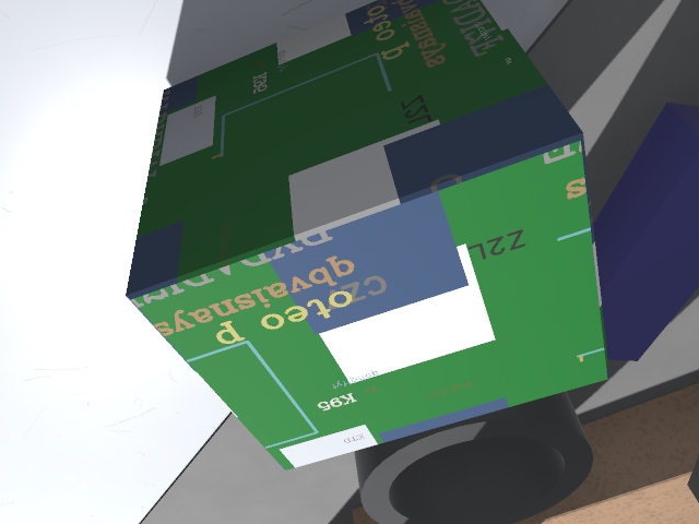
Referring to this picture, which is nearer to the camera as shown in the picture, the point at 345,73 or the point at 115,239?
the point at 345,73

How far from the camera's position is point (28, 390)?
27.4cm

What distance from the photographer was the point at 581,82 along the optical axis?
0.657 feet

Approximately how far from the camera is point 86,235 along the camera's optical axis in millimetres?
219

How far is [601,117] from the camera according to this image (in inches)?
8.27

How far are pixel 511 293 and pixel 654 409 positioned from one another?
24.0cm

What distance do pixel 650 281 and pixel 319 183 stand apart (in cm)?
15.8

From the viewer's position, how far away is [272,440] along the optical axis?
0.164m

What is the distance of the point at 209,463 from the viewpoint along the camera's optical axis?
329 mm

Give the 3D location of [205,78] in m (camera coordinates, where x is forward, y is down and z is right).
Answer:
(0.178, -0.052, -0.041)

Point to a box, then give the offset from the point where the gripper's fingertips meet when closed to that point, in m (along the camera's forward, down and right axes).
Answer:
[372, 230], offset (0.024, -0.035, 0.006)

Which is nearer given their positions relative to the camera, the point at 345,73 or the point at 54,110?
the point at 345,73

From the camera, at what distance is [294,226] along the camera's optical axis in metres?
0.120

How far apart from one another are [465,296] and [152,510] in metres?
0.294

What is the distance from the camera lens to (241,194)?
0.436 feet

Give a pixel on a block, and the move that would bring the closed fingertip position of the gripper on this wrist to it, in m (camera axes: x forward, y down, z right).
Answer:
(679, 215), offset (0.118, -0.044, 0.110)

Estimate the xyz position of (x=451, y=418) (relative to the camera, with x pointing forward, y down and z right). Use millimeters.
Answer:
(167, 41, 27)

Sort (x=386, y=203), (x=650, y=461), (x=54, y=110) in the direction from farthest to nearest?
(x=650, y=461) → (x=54, y=110) → (x=386, y=203)

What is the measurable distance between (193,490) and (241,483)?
27 mm
